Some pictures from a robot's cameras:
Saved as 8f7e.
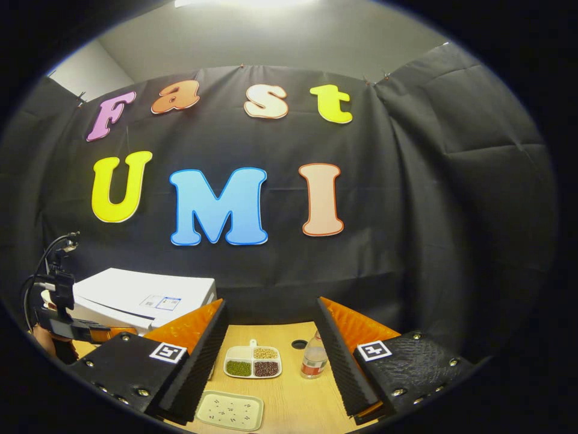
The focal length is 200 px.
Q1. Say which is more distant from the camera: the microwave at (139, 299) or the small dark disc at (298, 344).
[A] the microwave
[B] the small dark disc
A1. B

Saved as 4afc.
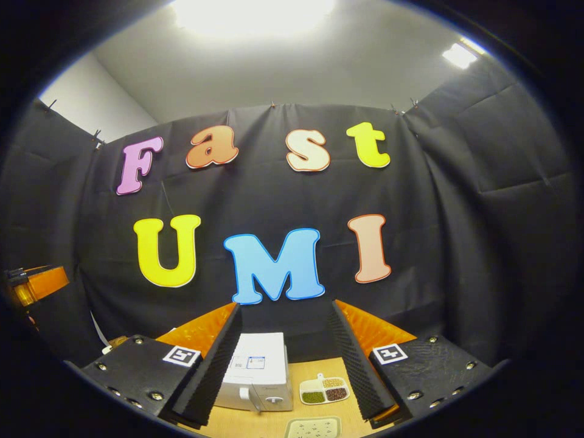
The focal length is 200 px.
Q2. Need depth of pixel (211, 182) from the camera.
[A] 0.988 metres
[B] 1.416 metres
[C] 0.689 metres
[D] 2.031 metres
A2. C

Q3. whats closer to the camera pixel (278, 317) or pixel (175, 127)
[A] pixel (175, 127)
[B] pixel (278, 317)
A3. B

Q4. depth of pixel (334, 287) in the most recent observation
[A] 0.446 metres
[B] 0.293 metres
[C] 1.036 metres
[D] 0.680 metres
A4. D

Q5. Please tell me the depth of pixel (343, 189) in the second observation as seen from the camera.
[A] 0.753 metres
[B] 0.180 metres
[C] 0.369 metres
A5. A

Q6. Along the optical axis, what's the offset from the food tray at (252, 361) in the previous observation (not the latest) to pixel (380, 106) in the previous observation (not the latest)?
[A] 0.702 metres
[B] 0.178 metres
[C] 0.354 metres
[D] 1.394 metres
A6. C

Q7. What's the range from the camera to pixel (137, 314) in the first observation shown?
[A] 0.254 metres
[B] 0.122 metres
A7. A

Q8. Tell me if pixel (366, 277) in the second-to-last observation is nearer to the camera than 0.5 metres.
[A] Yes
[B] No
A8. B

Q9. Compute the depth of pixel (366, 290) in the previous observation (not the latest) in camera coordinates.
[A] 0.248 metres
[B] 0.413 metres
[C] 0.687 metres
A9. C

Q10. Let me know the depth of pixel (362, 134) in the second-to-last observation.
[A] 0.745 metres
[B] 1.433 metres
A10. A

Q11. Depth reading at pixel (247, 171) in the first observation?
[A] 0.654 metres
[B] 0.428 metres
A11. A

